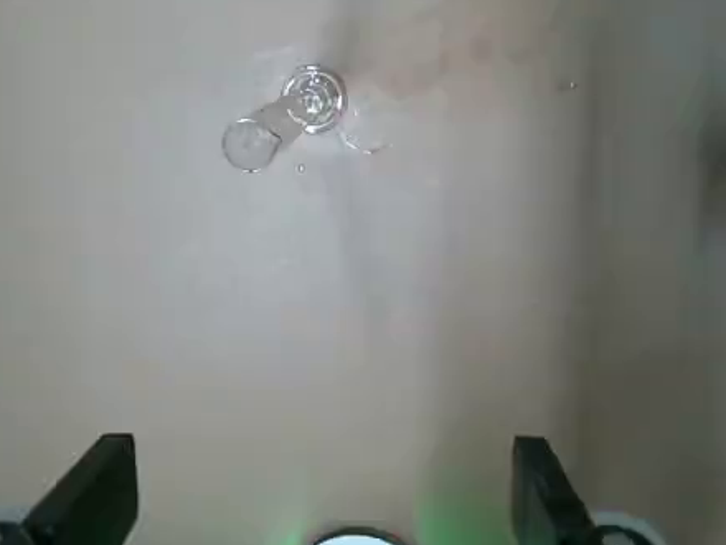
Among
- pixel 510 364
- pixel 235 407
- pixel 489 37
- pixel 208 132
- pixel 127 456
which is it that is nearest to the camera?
pixel 127 456

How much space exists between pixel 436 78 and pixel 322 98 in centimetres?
10.3

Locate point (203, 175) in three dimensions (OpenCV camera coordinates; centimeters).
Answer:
(-15.1, -9.2, 60.5)

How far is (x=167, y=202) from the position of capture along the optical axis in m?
0.617

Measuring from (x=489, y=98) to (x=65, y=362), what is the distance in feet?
1.694

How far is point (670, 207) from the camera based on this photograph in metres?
0.584

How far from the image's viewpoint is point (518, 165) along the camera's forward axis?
0.580 meters

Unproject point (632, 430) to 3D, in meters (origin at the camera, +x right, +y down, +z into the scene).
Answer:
(0.279, 0.163, 0.670)

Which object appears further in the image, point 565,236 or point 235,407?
point 235,407

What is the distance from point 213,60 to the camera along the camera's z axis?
0.565 meters

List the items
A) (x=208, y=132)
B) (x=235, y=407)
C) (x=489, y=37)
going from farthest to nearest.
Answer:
(x=235, y=407) → (x=208, y=132) → (x=489, y=37)

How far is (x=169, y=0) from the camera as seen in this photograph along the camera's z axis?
0.549 metres

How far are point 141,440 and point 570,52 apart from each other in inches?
23.41

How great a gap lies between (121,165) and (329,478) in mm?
397

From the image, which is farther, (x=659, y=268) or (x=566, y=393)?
(x=566, y=393)

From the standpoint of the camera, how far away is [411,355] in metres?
0.658

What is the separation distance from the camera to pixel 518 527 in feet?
0.452

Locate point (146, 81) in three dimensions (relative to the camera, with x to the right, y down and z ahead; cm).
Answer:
(-19.9, -17.5, 57.6)

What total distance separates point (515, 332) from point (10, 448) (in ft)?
1.902

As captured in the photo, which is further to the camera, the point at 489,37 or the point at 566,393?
the point at 566,393

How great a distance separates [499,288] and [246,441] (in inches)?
12.64

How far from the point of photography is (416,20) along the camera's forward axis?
541mm

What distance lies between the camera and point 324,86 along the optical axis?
567 millimetres
